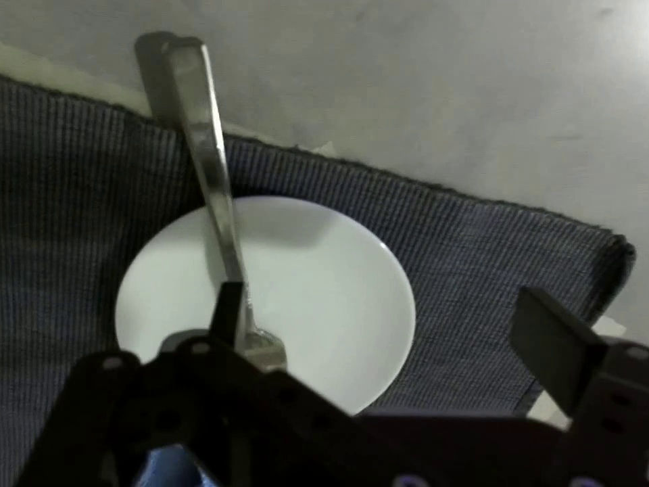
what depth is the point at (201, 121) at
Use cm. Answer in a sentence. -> From the viewpoint of this photo, the point at (201, 121) is 18.5 cm away.
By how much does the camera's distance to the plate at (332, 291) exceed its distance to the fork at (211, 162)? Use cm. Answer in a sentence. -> In this image, the plate at (332, 291) is behind the fork at (211, 162) by roughly 4.0 cm.
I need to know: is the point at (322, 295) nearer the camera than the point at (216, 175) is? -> No.
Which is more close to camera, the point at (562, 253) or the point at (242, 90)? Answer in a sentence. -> Comparing how far the point at (562, 253) and the point at (242, 90) are from the camera, the nearer is the point at (242, 90).
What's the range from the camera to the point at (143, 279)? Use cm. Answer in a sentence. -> From the viewpoint of this photo, the point at (143, 279) is 21.9 cm away.
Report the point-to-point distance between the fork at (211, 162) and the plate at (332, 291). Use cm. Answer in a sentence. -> The fork at (211, 162) and the plate at (332, 291) are 8.2 cm apart.
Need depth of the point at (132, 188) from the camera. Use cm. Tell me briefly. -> The point at (132, 188) is at a depth of 20.5 cm.
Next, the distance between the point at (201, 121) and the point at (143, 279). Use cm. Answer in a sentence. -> Measured point to point, the point at (201, 121) and the point at (143, 279) are 7.9 cm apart.
